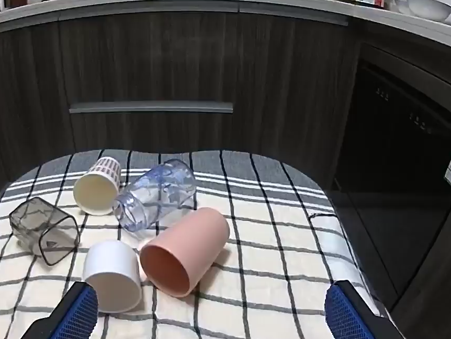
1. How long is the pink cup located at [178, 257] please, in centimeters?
12.1 centimeters
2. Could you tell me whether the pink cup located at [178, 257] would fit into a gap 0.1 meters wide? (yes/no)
Yes
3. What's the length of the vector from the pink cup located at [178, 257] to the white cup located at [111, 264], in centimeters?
7.2 centimeters
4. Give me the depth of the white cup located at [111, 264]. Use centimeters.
32.8 centimeters
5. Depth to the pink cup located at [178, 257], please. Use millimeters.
338 millimeters
